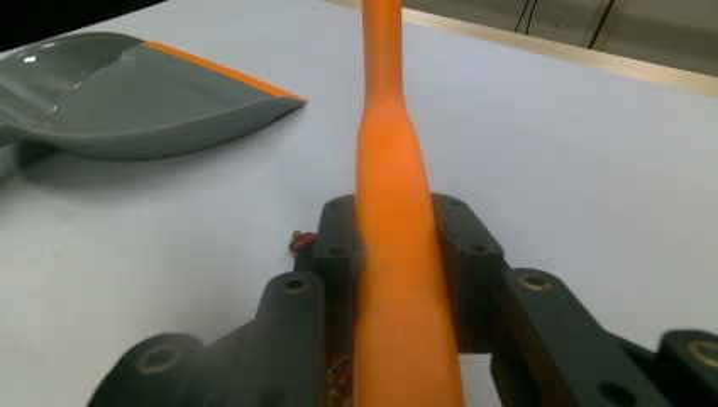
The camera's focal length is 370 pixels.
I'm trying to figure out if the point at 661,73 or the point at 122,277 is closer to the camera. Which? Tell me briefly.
The closer one is the point at 122,277.
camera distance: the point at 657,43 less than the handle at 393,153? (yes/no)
No
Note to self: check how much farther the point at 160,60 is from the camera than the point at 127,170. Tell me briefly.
Depth difference is 0.086 metres.
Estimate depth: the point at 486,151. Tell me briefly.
Somewhere near 0.235 metres.
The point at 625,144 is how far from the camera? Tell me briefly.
It's about 0.244 metres away.
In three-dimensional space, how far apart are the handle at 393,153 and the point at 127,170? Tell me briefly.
Just about 0.188 metres.
